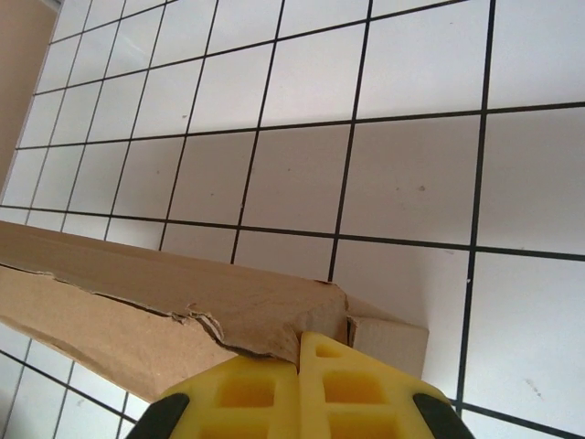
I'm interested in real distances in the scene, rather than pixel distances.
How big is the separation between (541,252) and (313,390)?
0.722 feet

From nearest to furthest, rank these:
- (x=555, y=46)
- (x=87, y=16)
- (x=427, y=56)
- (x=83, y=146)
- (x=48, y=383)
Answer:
(x=555, y=46)
(x=427, y=56)
(x=48, y=383)
(x=83, y=146)
(x=87, y=16)

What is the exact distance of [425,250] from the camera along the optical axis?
0.26 metres

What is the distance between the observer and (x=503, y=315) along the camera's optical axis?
0.23 metres

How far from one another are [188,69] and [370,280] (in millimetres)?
334

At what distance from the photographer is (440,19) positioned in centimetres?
29.1

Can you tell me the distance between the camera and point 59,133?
54.8 cm

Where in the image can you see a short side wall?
(388, 335)

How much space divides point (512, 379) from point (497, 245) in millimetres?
82

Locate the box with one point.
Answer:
(183, 297)

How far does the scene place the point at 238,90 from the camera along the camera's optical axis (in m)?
0.38

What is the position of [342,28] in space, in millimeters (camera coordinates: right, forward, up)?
(47, 336, 182)

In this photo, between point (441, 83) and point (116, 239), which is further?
point (116, 239)

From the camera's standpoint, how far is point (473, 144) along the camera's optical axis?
0.26m

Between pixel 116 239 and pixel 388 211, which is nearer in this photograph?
pixel 388 211

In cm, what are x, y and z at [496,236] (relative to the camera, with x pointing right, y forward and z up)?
(13.5, 23.7, -0.9)

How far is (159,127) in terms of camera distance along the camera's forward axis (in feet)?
1.42

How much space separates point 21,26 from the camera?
652mm

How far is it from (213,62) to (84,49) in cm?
30.3
